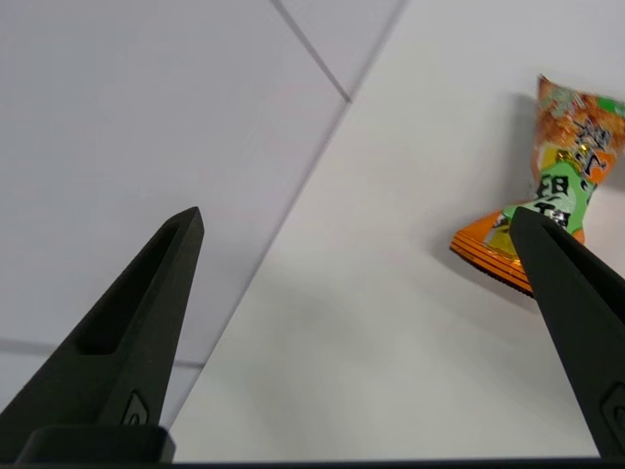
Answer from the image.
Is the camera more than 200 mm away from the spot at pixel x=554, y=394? Yes.
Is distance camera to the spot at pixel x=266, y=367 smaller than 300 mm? No.
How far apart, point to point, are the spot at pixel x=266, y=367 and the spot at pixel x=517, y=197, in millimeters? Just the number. 343
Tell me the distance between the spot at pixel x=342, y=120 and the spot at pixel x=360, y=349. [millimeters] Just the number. 309
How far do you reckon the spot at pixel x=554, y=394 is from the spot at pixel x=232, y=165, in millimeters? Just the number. 388
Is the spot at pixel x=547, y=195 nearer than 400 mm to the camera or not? Yes.
